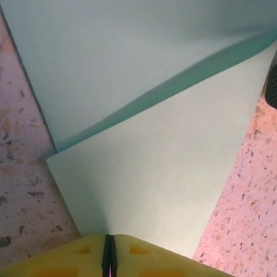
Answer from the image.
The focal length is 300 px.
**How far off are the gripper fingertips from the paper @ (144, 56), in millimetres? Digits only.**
60

